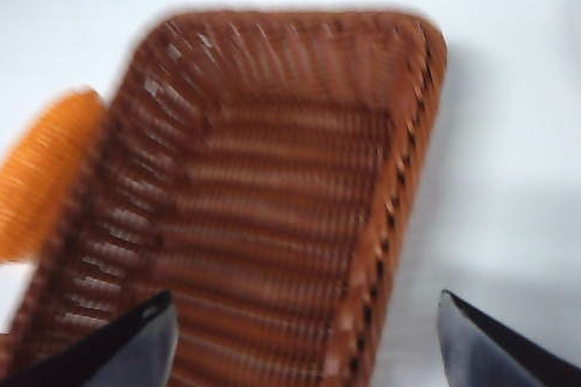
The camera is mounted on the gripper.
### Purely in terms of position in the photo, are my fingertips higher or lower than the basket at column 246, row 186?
lower

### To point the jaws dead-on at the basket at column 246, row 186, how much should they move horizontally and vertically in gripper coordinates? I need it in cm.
3.8 cm to the left, 4.1 cm down

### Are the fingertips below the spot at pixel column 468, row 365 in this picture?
no

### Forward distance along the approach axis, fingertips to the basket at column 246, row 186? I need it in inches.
8.1 in

